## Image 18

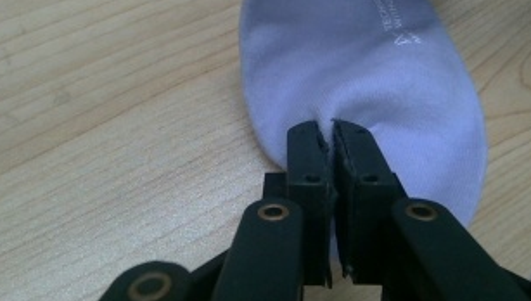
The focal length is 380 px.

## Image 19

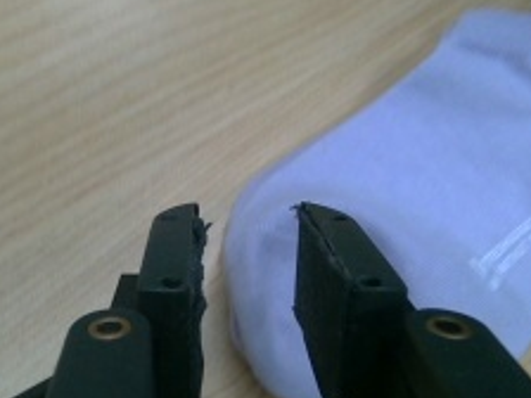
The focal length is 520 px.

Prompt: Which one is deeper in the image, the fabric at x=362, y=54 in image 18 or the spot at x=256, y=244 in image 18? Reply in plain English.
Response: Between the spot at x=256, y=244 in image 18 and the fabric at x=362, y=54 in image 18, the greater distance from the camera belongs to the fabric at x=362, y=54 in image 18.

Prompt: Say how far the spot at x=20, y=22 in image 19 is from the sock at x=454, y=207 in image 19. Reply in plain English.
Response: The 3D distance between the spot at x=20, y=22 in image 19 and the sock at x=454, y=207 in image 19 comes to 6.3 inches.

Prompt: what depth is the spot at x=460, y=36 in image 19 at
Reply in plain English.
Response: The camera depth at the spot at x=460, y=36 in image 19 is 7.9 inches.

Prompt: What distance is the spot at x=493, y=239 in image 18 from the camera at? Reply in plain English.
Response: From where the picture was taken, the spot at x=493, y=239 in image 18 is about 4.4 inches away.

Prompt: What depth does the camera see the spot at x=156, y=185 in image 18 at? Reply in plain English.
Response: The spot at x=156, y=185 in image 18 has a depth from the camera of 4.6 inches.

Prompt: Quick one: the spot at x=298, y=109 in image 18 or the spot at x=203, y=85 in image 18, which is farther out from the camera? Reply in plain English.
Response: Comparing how far the spot at x=203, y=85 in image 18 and the spot at x=298, y=109 in image 18 are from the camera, the farther is the spot at x=203, y=85 in image 18.

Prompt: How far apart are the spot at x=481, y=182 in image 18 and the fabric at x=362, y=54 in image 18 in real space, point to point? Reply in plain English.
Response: A straight line from the spot at x=481, y=182 in image 18 to the fabric at x=362, y=54 in image 18 would be 2.1 inches long.

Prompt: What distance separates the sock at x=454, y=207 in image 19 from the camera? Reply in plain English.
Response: The camera depth at the sock at x=454, y=207 in image 19 is 6.8 inches.

